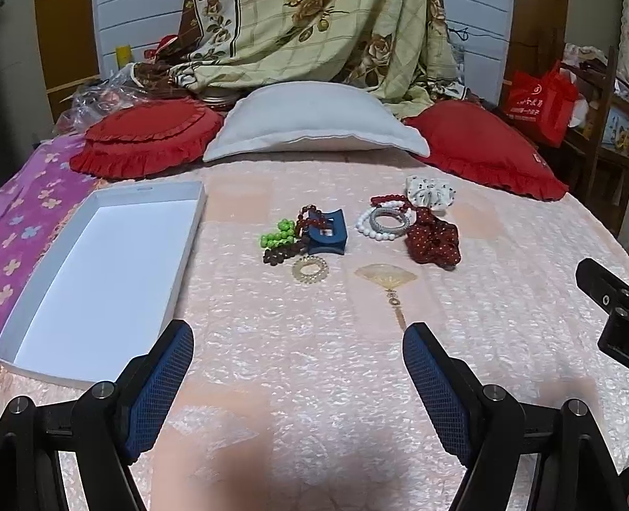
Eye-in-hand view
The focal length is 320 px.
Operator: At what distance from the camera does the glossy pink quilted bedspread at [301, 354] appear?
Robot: about 299 mm
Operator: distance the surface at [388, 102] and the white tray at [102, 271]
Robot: about 1068 mm
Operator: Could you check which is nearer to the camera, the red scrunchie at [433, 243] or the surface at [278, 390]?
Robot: the surface at [278, 390]
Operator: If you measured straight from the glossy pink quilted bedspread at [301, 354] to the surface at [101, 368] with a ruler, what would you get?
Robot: about 204 mm
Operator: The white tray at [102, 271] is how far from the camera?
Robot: about 354 mm
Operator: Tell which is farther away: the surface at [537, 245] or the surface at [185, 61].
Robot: the surface at [185, 61]
